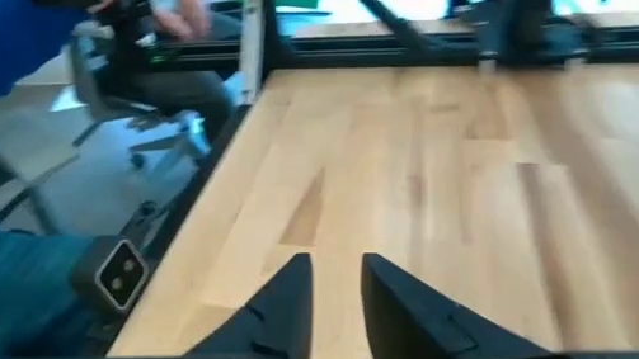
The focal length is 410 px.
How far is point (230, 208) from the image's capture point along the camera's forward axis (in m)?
0.419

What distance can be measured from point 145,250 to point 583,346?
1.112ft

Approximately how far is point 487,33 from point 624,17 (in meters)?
0.207

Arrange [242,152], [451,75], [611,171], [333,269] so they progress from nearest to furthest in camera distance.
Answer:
[333,269] → [611,171] → [242,152] → [451,75]

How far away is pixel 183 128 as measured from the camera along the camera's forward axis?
6.052 feet

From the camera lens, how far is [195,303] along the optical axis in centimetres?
32.6

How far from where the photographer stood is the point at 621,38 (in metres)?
0.586

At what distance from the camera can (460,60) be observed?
0.615 meters

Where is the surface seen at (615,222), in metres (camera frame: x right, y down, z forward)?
(0.249, 0.037, 0.356)

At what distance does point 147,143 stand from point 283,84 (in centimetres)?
156.7

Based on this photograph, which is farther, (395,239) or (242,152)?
(242,152)

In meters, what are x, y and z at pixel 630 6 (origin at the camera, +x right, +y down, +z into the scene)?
(0.480, -0.266, 0.668)

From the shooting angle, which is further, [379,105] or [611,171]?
[379,105]

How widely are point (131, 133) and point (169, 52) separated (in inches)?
60.53

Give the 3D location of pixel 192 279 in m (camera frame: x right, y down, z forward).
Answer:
(-0.110, 0.086, 0.345)

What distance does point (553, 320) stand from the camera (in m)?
0.290

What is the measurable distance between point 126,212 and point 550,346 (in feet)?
5.473

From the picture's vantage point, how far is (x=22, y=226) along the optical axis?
1653 mm

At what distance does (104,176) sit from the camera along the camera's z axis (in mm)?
1865

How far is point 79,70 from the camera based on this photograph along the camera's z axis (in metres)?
1.351

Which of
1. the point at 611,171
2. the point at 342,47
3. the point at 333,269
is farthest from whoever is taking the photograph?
the point at 342,47

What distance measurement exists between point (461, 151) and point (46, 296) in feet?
1.964

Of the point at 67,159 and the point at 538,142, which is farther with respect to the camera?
the point at 67,159
